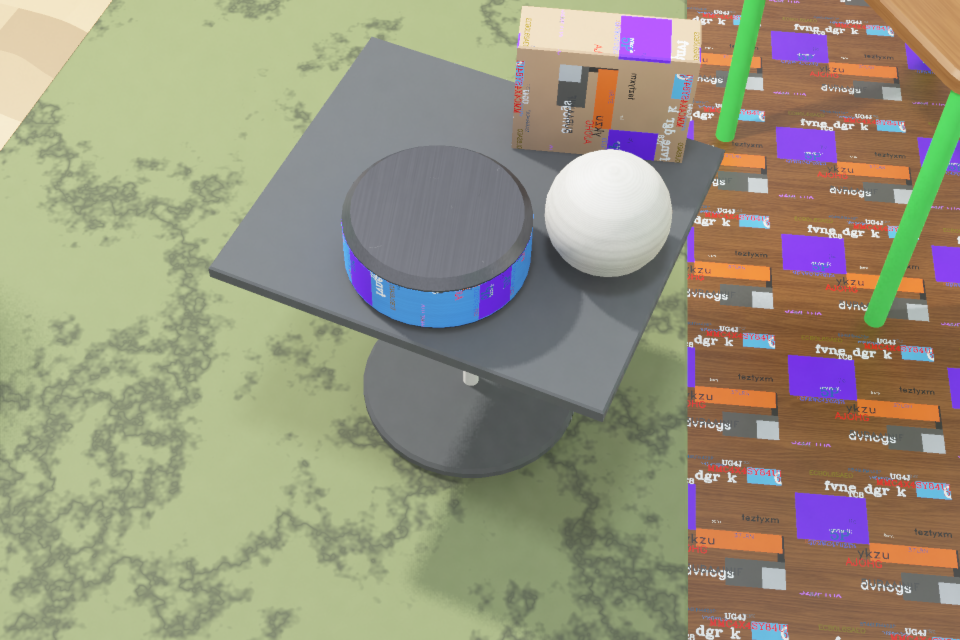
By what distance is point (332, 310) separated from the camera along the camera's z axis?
661 millimetres

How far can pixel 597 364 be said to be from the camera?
647 mm

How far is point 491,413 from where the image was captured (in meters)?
0.80

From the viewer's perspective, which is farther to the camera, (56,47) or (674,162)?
(56,47)

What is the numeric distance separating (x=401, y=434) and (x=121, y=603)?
16.8cm

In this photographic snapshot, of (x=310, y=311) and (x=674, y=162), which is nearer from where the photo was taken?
(x=310, y=311)

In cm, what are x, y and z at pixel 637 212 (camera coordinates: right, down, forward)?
(6.8, -4.6, 63.5)

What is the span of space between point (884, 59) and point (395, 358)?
1.69 m

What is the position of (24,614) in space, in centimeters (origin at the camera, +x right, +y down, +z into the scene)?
(-22.6, 14.6, 73.5)

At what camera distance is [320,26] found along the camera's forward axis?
996 mm

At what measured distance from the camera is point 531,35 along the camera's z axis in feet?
2.21

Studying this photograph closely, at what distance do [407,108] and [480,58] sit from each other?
255mm

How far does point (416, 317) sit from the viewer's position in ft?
2.12

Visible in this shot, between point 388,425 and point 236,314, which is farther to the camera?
point 236,314

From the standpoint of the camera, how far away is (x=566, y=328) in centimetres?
65.8

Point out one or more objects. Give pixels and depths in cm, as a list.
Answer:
- box [605, 82]: 68.1 cm
- ball [608, 213]: 63.3 cm

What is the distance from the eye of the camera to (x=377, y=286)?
25.23 inches

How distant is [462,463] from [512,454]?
2.7 cm
